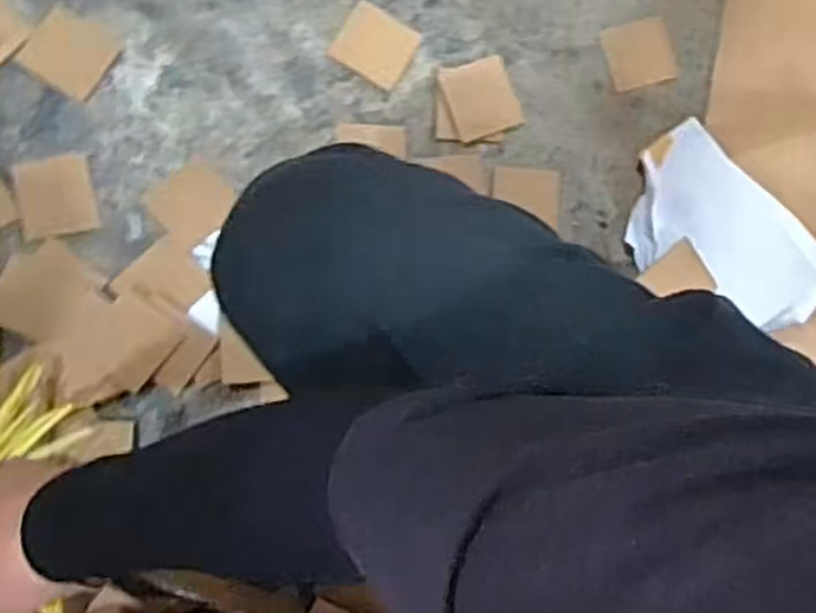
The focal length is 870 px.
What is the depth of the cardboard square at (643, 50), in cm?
86.3
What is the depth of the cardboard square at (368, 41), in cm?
82.0
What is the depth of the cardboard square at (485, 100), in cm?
83.6
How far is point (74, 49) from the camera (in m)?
0.778
